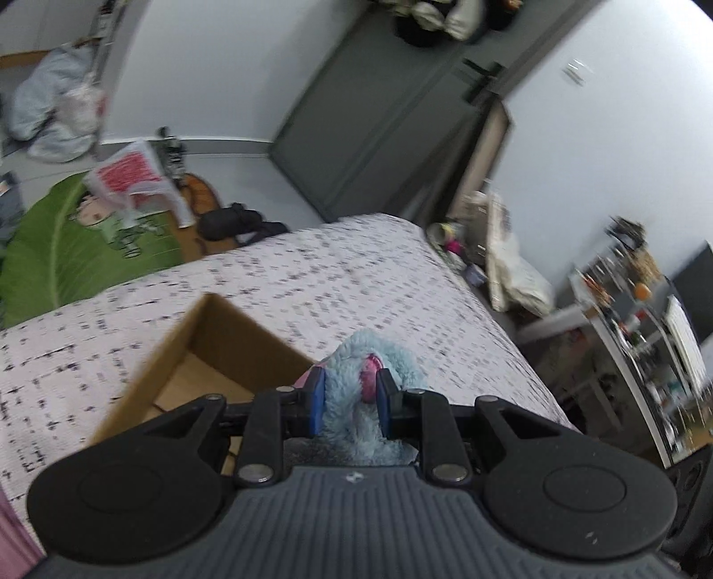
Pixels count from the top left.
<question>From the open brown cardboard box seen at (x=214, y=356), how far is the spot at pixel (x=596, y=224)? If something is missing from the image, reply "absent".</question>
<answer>Approx. 121.4cm</answer>
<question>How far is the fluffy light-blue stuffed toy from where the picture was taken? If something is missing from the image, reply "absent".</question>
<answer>Approx. 15.7cm</answer>
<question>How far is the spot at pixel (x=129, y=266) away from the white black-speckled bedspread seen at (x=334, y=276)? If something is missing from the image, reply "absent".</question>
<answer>Approx. 64.7cm</answer>
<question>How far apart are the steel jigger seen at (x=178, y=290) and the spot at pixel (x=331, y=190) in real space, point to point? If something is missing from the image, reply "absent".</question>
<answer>absent</answer>
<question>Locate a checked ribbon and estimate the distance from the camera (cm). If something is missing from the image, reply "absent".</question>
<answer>absent</answer>
